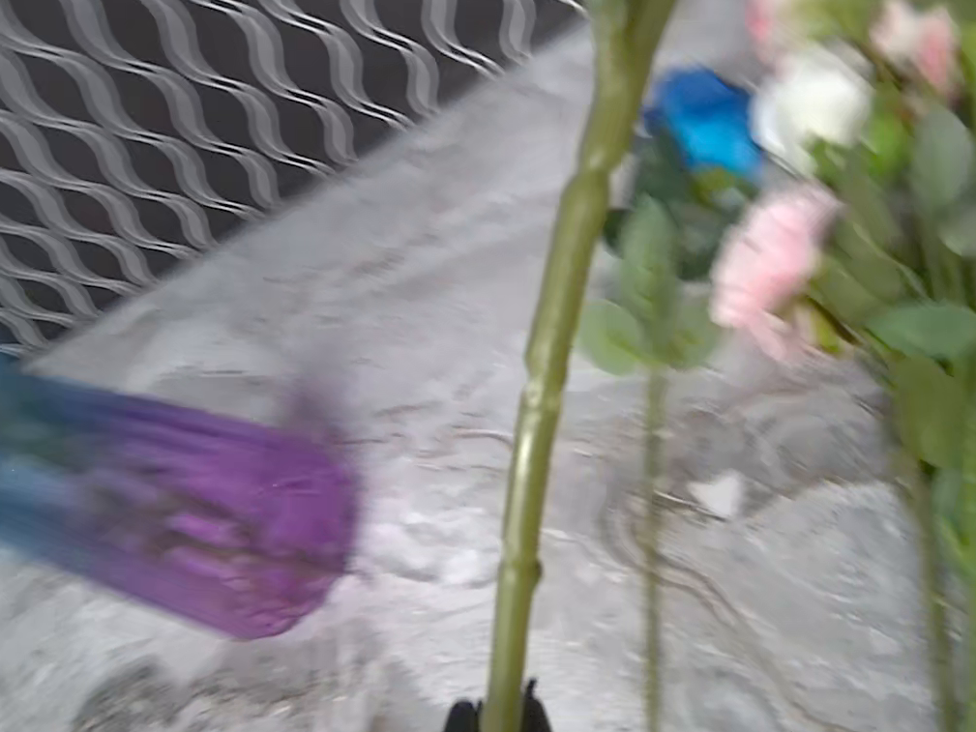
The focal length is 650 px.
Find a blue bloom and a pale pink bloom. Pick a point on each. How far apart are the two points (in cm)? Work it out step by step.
Blue bloom: at (698, 106), depth ≈ 30.7 cm
Pale pink bloom: at (763, 272), depth ≈ 27.4 cm
Difference across the image ≈ 8.0 cm
Depth difference = 30.7 - 27.4 = 3.3 cm
Straight-line distance = √(difference across the image² + depth difference²) = √(8.0² + 3.3²) = 8.7 cm
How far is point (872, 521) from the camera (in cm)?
24.9
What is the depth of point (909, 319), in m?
0.23
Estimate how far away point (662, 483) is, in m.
0.30
